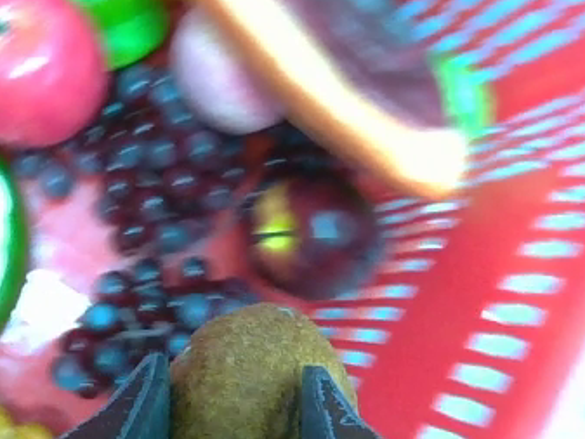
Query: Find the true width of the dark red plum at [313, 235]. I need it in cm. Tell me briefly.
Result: 7.2 cm wide.
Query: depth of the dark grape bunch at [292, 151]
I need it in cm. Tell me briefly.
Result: Roughly 41.5 cm from the viewpoint.
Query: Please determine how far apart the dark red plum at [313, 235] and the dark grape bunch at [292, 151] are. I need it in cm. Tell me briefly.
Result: Best guess: 7.6 cm.
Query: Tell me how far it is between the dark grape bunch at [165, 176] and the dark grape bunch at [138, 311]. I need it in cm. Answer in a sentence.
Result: They're about 7.7 cm apart.
